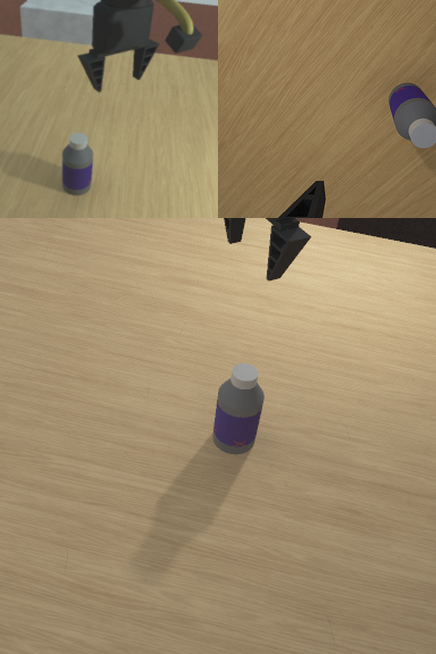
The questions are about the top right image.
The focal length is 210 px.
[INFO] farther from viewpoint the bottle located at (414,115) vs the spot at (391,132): The spot at (391,132).
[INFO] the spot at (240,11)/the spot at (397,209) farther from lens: The spot at (397,209).
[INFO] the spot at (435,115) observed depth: 231 millimeters.
